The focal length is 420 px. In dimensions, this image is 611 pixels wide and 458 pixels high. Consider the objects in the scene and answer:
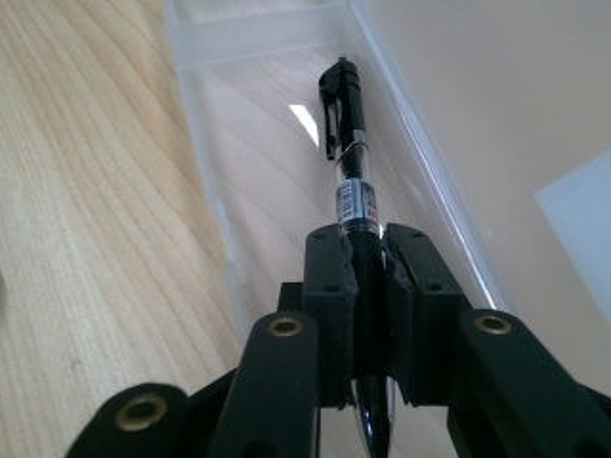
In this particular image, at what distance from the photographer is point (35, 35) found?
0.582ft

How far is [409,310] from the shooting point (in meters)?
0.075

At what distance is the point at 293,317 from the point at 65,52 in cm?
16.5

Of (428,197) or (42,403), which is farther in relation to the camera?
(428,197)

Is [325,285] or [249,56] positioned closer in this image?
[325,285]

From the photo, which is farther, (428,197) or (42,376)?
(428,197)

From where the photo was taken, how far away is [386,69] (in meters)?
0.177

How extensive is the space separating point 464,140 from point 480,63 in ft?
0.145

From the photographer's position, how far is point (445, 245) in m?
0.145

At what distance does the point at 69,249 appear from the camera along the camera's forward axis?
5.51 inches

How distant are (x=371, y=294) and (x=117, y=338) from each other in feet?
0.274

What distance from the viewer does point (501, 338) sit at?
6.3 centimetres

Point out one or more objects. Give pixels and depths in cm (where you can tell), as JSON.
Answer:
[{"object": "black pen", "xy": [352, 180], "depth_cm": 11.2}, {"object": "clear plastic box", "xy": [241, 134]}]

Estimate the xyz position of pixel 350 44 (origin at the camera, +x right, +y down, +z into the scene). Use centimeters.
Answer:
(2.0, -8.1, 18.2)

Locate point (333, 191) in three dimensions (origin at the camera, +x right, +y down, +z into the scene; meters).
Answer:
(0.010, -0.014, 0.152)

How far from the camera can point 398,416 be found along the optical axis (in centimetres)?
11.1

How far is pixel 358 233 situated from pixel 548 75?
0.146 metres

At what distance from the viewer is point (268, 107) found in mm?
166
